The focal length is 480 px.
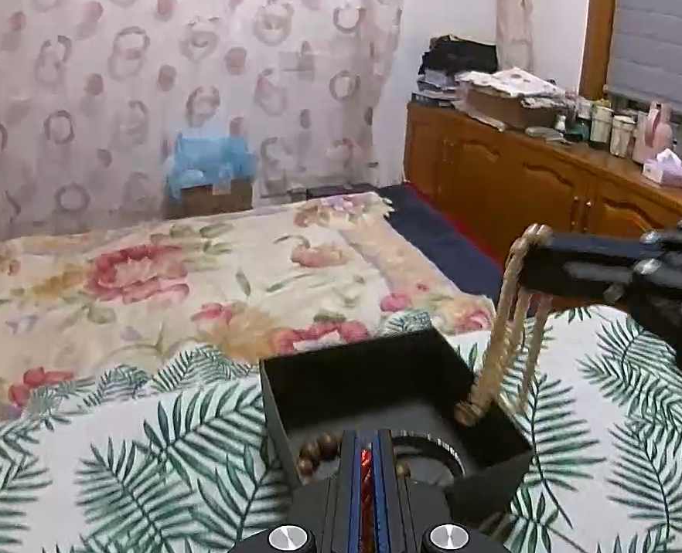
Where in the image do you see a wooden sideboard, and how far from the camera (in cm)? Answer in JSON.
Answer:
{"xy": [561, 187], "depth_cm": 149.3}

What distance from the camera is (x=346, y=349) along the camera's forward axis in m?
0.312

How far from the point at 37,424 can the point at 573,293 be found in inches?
14.20

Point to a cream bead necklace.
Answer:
[511,334]

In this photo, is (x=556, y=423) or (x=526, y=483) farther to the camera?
(x=556, y=423)

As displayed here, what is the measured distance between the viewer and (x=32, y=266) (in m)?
1.069

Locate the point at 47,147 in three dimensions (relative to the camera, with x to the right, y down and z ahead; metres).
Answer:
(-1.217, -0.566, 1.659)

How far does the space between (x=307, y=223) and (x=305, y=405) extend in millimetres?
1078

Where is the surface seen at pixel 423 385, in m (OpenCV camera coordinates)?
(0.060, 0.080, 0.340)

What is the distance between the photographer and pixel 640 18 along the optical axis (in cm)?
143.7

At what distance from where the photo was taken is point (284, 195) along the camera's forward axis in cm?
218.1

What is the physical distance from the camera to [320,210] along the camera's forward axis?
1446 millimetres

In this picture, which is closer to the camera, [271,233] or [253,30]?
[271,233]

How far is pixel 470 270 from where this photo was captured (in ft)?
3.748

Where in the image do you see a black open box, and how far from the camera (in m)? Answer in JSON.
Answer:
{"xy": [368, 376], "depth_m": 0.325}

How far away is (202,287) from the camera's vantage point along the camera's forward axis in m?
1.046

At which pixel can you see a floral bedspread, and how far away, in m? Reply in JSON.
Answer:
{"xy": [182, 279], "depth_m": 1.072}

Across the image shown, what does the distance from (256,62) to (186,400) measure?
189.4cm

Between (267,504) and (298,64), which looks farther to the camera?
(298,64)

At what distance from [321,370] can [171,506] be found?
13.3cm

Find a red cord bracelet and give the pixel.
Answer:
(366, 496)

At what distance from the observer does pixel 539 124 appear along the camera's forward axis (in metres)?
1.653
